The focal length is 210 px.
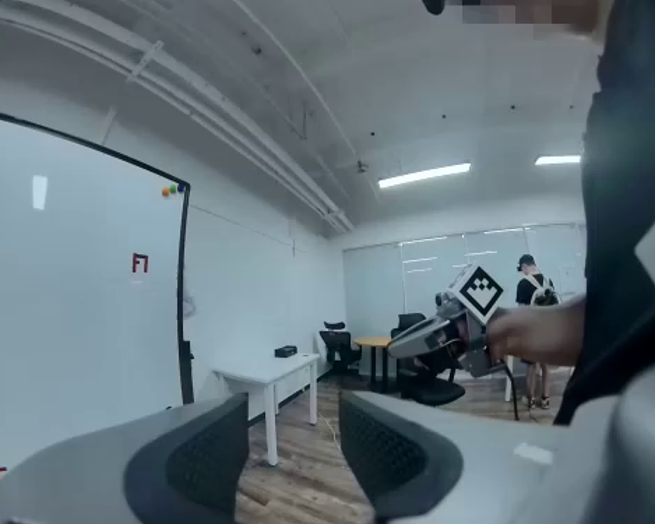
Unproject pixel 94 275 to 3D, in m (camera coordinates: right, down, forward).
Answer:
(-0.592, 0.014, 0.345)

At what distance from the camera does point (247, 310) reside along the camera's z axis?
2.059 metres

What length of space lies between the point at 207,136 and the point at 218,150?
198 mm

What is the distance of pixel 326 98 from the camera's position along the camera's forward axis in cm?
247.1

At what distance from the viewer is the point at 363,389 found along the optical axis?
114.03 inches

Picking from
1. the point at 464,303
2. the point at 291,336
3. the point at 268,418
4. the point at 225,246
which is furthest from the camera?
the point at 291,336

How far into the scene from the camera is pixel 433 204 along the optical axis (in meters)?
3.880

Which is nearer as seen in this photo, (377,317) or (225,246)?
(225,246)

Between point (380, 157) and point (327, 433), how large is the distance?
4065mm

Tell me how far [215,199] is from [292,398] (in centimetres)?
269.5

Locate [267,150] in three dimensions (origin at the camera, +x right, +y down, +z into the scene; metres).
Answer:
(-0.574, -1.163, 2.012)

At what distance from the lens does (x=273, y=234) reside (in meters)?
2.744

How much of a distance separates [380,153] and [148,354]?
3955 mm

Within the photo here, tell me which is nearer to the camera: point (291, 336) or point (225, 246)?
point (225, 246)

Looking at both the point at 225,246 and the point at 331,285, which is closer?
the point at 225,246

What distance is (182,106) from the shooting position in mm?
1224

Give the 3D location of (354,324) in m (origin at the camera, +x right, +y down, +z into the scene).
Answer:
(0.536, 1.205, 3.999)

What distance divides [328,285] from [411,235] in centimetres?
182.9

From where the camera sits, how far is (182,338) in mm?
560

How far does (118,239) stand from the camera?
422 mm

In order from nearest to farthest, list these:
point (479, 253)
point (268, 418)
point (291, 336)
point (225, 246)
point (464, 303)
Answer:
point (464, 303), point (268, 418), point (225, 246), point (291, 336), point (479, 253)

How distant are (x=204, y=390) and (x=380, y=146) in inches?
159.68

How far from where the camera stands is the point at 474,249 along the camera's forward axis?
3453 millimetres
